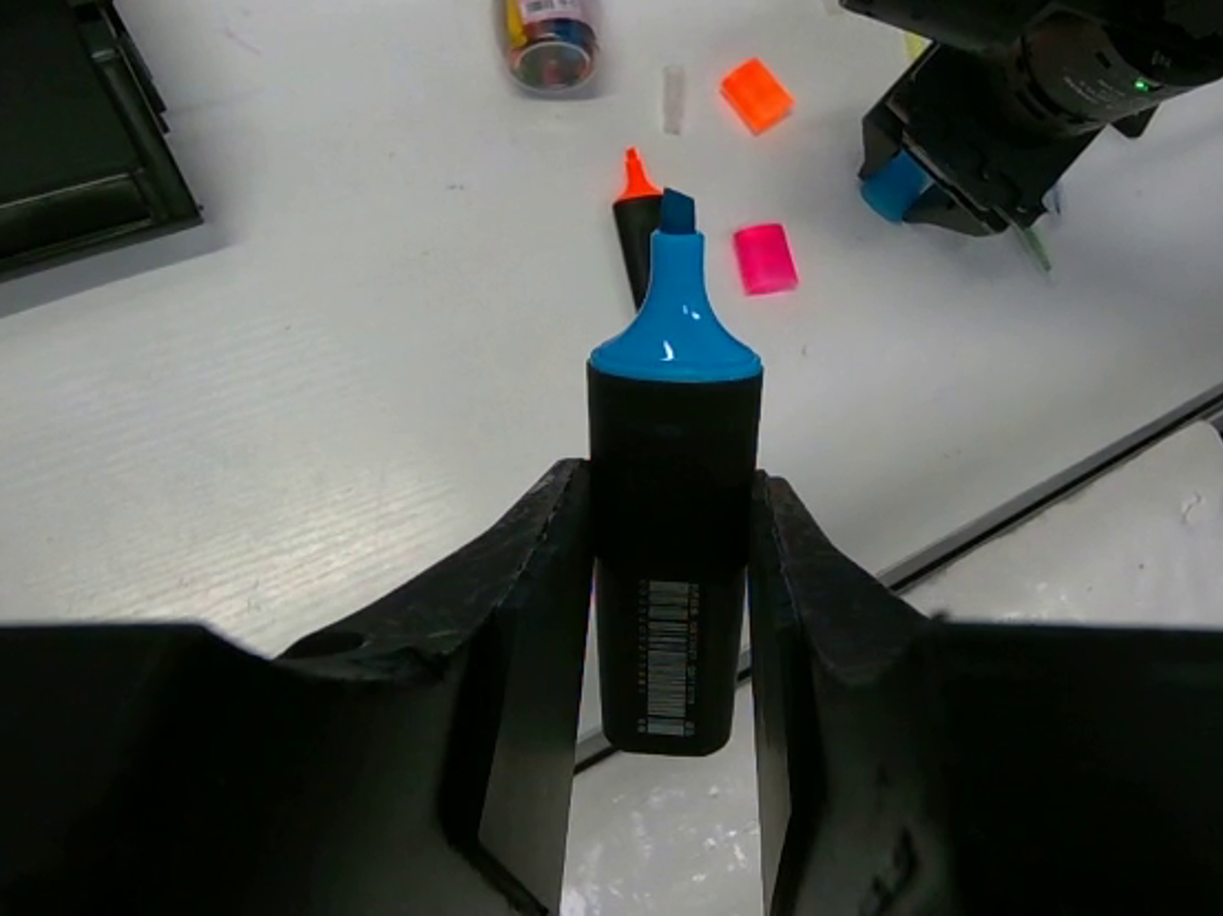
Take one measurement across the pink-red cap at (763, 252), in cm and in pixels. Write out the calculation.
Physical size ≈ 3.3 cm
Opposite edges: (756, 225), (773, 292)
Size in pixels = √((773 - 756)² + (292 - 225)²) = 69 px
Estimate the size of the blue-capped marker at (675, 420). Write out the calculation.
Physical size ≈ 10.1 cm
Opposite edges: (675, 191), (675, 753)
Size in pixels = 753 - 191 = 562 px
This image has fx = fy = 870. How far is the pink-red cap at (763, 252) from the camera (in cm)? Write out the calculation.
Distance from the camera = focal length × physical size / size in pixels = 870 × 3.3 / 69 = 41.6 cm
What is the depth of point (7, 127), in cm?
29.9
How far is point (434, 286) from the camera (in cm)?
37.7
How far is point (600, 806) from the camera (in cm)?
34.3
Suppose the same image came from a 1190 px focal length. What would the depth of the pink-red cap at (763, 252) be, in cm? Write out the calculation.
Distance from the camera = focal length × physical size / size in pixels = 1190 × 3.3 / 69 = 56.9 cm
